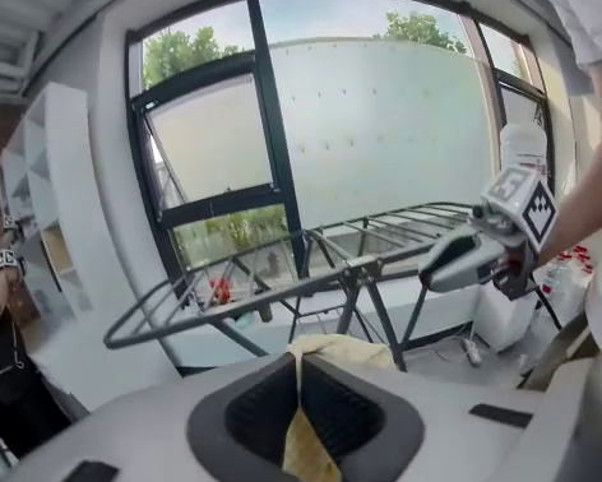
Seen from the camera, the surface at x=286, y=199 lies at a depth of 109.6 centimetres.
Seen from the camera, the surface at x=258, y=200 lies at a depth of 112.4 centimetres.
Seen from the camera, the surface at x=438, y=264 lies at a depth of 22.2 centimetres.
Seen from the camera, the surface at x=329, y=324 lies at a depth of 99.7 centimetres.
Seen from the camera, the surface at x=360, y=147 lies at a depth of 112.0 centimetres.
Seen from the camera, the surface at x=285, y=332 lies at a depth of 98.9 centimetres.
